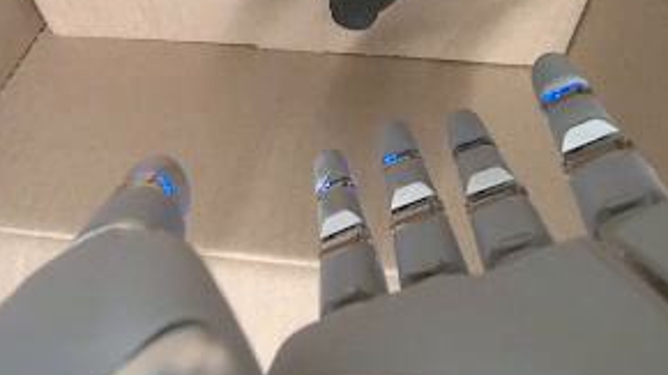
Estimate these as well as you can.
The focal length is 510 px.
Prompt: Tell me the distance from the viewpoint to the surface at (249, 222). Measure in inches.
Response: Roughly 8.9 inches from the viewpoint.

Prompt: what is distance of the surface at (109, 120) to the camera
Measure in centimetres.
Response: 25.6 centimetres from the camera.

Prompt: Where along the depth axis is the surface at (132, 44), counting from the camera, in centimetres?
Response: 29.0 centimetres or so.

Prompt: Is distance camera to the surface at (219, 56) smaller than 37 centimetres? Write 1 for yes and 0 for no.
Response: 1

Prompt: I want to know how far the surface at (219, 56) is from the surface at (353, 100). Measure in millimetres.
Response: Straight line: 82 millimetres.

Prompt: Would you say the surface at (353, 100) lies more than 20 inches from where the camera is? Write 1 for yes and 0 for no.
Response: 0

